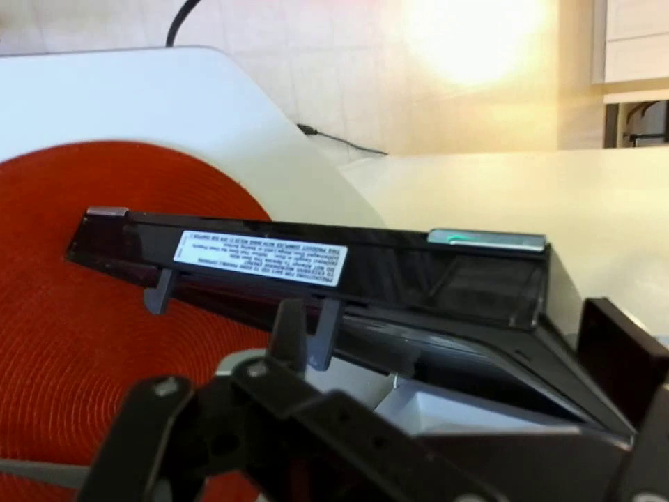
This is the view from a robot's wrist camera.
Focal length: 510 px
If I'm looking through this camera, how far away is the spot at pixel x=327, y=98?
1618 mm
Nearer to camera: the spot at pixel x=591, y=22, or the door located at x=470, y=272?
the door located at x=470, y=272
Need depth of the spot at pixel x=494, y=26 from the camera.
2548 mm
Is the spot at pixel x=307, y=482 located more distant from the camera compared to the spot at pixel x=656, y=97?
no
